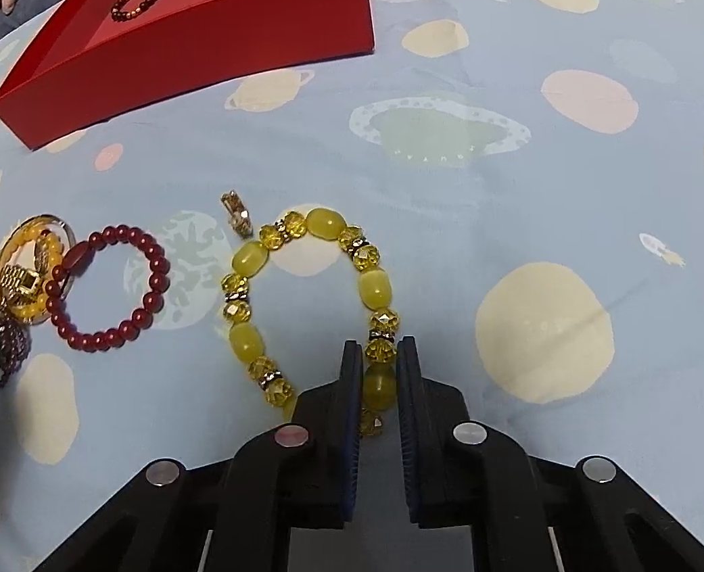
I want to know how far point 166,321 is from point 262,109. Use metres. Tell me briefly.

That's roughly 0.104m.

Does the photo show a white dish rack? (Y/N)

N

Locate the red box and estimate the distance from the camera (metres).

216,21, 0.158m

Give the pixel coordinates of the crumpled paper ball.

The camera can't see the crumpled paper ball from here.

